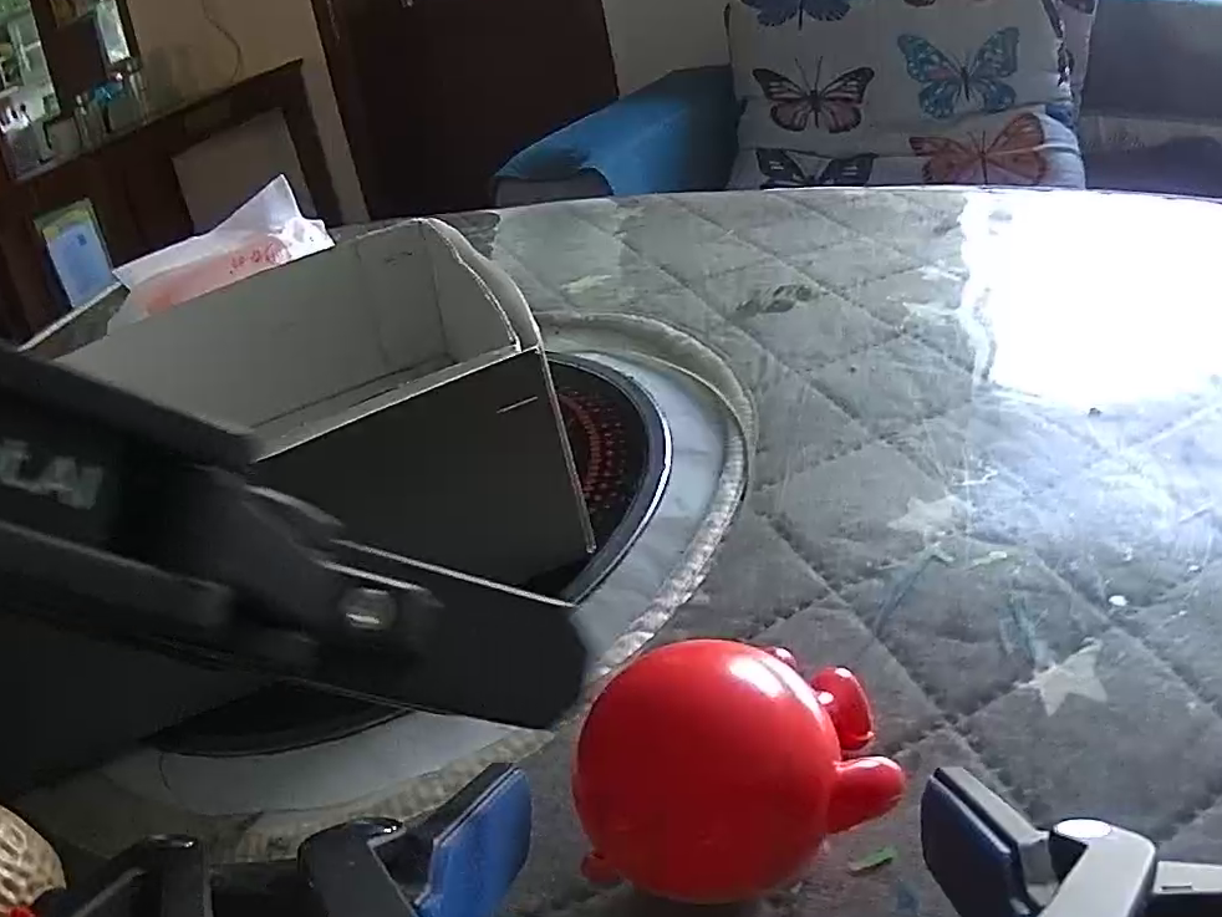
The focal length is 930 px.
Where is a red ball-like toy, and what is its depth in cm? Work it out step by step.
Location: (713, 773)
Opposite edges: (578, 749), (896, 802)
Size in pixels = √((896 - 578)² + (802 - 749)²) = 322 px
Physical size ≈ 5.1 cm
Depth = focal length × physical size / size in pixels = 930 × 5.1 / 322 = 14.7 cm
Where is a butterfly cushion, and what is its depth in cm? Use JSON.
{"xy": [894, 82], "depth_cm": 140.2}
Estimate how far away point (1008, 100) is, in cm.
135.2
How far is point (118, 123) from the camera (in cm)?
207.9
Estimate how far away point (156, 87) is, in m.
2.178
